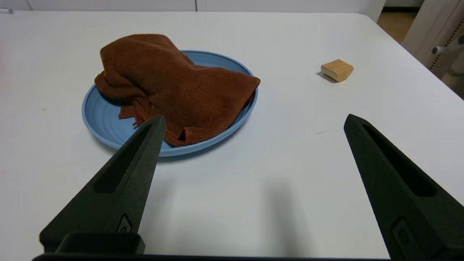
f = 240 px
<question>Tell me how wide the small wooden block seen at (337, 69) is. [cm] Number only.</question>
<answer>3.7</answer>
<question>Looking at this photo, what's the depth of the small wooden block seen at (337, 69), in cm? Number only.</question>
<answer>33.0</answer>
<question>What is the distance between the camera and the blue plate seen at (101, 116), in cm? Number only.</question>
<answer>26.7</answer>
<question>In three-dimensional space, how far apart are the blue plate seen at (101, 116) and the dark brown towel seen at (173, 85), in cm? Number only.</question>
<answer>9.9</answer>
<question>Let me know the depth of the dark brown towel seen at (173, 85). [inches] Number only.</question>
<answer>9.4</answer>
